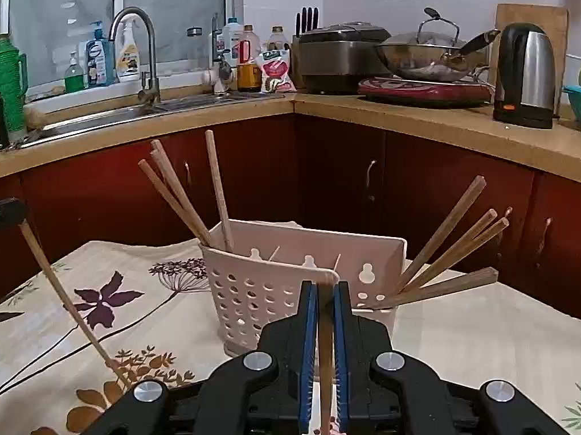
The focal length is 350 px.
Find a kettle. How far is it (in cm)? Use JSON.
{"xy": [528, 95], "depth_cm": 63.2}
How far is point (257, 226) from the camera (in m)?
0.350
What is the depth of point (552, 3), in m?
0.792
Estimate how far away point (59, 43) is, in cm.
104.9
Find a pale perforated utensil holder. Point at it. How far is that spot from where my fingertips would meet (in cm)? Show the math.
Where the fingertips would meet: at (328, 302), depth ≈ 12.9 cm
Pale perforated utensil holder: at (253, 290), depth ≈ 30.8 cm
Ahead = object depth - fingertip depth = 30.8 - 12.9 = 17.9 cm
Right of the fingertips ≈ -6.6 cm
Down from the fingertips ≈ 4.0 cm
Distance = √(ahead² + right² + down²) = √(17.9² + (-6.6)² + 4.0²) = 19.5 cm
